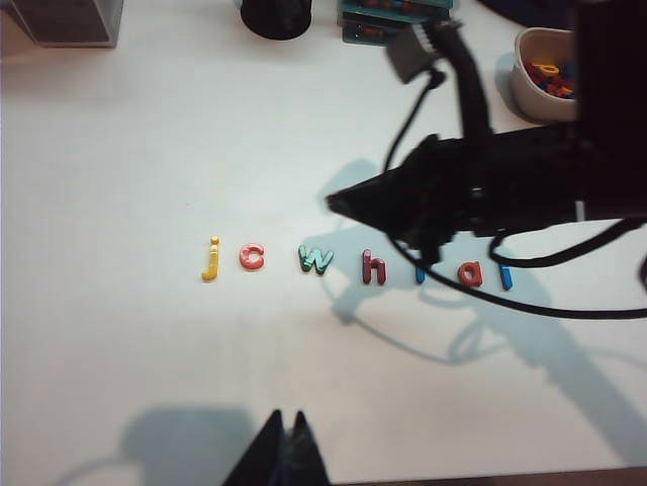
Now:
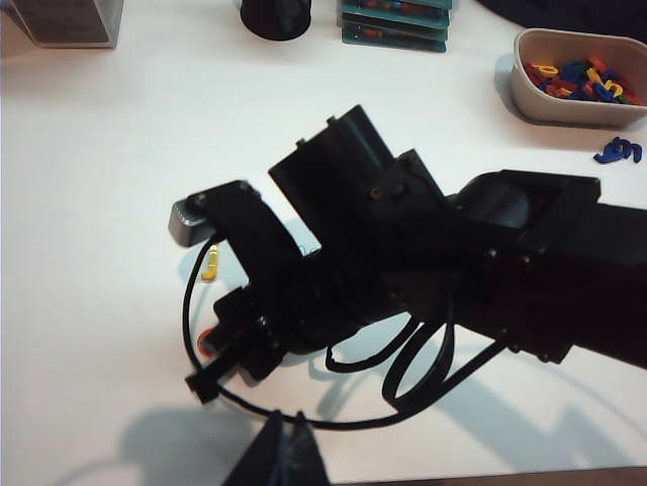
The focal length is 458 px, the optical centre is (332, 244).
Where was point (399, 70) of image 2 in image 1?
hidden
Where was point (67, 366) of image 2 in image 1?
[67, 365]
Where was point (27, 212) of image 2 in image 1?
[27, 211]
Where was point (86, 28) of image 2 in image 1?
[86, 27]
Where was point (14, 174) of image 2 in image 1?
[14, 173]
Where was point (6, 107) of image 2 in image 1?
[6, 106]
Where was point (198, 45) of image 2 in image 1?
[199, 44]
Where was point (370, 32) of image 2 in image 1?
[370, 32]
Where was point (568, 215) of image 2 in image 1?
moved
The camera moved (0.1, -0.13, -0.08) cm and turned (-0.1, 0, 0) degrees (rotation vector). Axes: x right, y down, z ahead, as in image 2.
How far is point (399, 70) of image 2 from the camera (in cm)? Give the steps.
Match in image 1: hidden, so can't triangulate
Depth by eye ≈ 54.8 cm
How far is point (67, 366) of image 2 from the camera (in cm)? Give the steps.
Match in image 1: (67, 365)
Lens distortion: small
Corrected for the turn = (67, 365) rotated by (0.1, 0, 0) degrees = (67, 364)
Shift in y = 364 - 366 = -2 px, too small to triangulate
Depth by eye ≈ 35.7 cm
